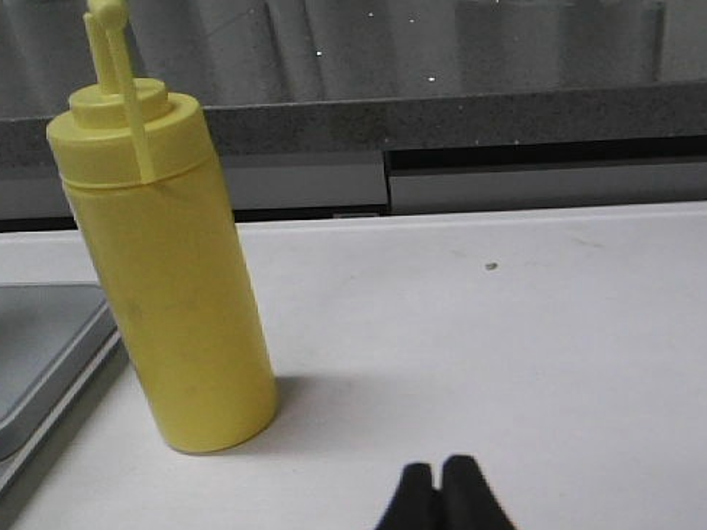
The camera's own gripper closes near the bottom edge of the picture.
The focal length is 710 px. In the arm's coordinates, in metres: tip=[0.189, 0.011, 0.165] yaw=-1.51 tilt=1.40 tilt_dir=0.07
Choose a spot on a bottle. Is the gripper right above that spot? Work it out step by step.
Bottle: pixel (139, 165)
Going straight down, the gripper lands: below the picture
Offset right in the picture ≈ -0.116 m
Offset up in the picture ≈ 0.181 m
Picture right, in the arm's axes = (cos(yaw), sin(yaw)) = (cos(-1.51), sin(-1.51)) = (0.061, -0.998)
Picture up, in the arm's axes = (-sin(yaw), cos(yaw)) = (0.998, 0.061)
Move = offset right × picture right + offset up × picture up = -0.116 × (0.061, -0.998) + 0.181 × (0.998, 0.061) = (0.174, 0.127) m
Target = tip + move = (0.189, 0.011) + (0.174, 0.127) = (0.363, 0.138) m
Distance to move = √(0.174² + 0.127²) = 0.215 m
Lined up (within 0.02 m)? 0.215 ≥ 0.02, so no
